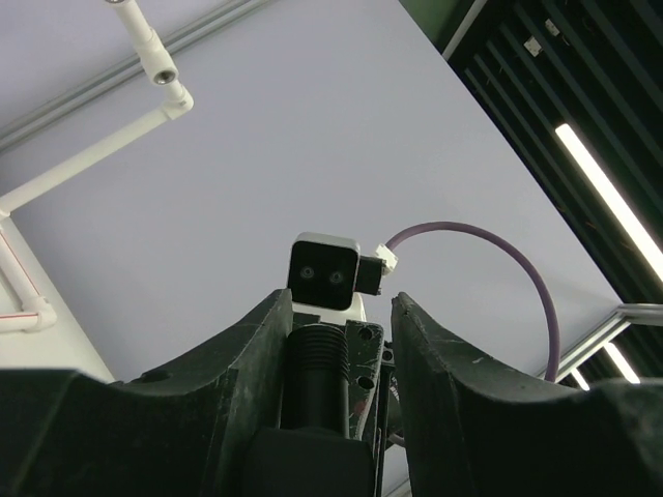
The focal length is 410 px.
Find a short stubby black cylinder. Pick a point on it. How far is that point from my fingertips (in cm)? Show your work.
Where the fingertips would meet: pixel (339, 301), depth ≈ 14.9 cm
Short stubby black cylinder: pixel (316, 347), depth ≈ 12.8 cm
Ahead = object depth − fingertip depth = 12.8 − 14.9 = -2.1 cm
Right of the fingertips ≈ -0.7 cm
Down from the fingertips ≈ 1.2 cm
Total distance = √(ahead² + right² + down²) = √((-2.1)² + (-0.7)² + 1.2²) = 2.5 cm
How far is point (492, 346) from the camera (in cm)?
83.7
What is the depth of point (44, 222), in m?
0.802
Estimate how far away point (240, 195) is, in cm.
83.6
